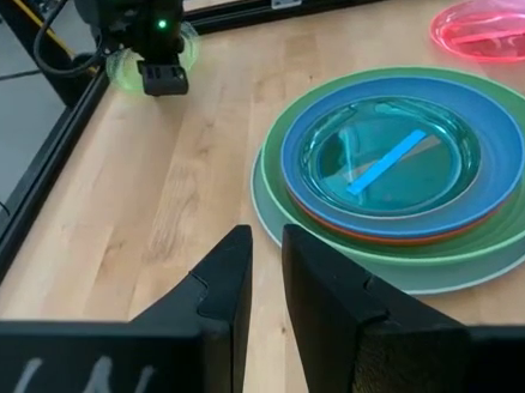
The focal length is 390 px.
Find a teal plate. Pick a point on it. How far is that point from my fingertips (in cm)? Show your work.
Where the fingertips would meet: pixel (268, 249), depth ~ 11.0 cm
Teal plate: pixel (387, 159), depth ~ 36.9 cm
Ahead = object depth - fingertip depth = 36.9 - 11.0 = 25.9 cm
Right of the fingertips ~ 13.8 cm
Down from the fingertips ~ -3.9 cm
Distance = sqrt(ahead**2 + right**2 + down**2) = sqrt(25.9**2 + 13.8**2 + (-3.9)**2) = 29.6 cm
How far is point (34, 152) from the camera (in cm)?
224.8
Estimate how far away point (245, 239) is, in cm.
9.6
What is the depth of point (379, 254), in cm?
29.2
